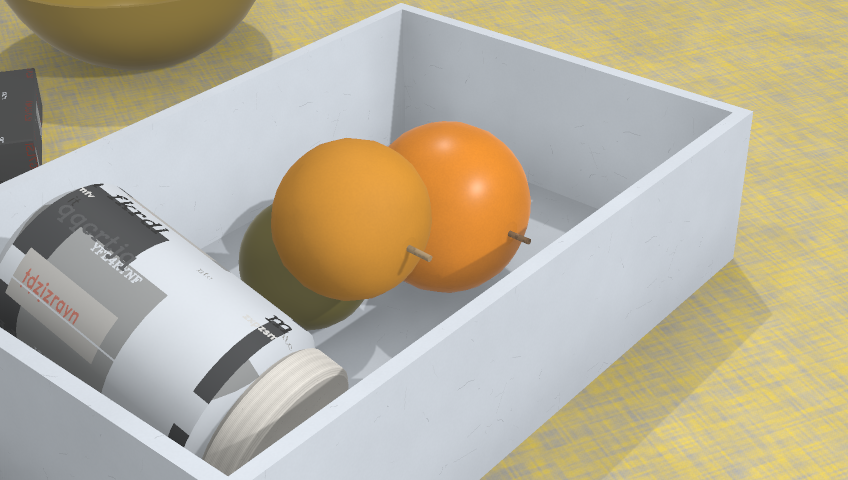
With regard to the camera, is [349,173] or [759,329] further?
[759,329]

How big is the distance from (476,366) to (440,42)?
249mm

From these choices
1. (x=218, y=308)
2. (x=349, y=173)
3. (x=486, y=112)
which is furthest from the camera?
(x=486, y=112)

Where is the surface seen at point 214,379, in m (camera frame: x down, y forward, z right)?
(0.045, 0.400, -0.067)

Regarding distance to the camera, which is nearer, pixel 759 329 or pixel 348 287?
pixel 348 287

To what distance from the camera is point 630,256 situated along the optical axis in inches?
19.23

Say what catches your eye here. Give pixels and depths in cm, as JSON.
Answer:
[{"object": "jar", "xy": [160, 327], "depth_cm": 40.9}]

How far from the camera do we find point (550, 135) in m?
0.607

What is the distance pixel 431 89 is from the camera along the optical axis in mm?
648

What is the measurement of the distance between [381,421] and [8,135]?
33.4cm

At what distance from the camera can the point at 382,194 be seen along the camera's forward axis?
443mm

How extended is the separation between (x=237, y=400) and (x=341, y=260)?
0.068 metres

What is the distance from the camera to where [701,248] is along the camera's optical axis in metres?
0.541

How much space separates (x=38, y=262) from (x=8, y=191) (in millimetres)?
78

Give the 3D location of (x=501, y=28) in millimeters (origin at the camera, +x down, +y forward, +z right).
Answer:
(-136, 803, 50)

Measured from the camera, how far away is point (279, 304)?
1.639ft

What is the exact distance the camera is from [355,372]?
50.3cm

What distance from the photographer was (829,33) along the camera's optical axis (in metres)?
0.787
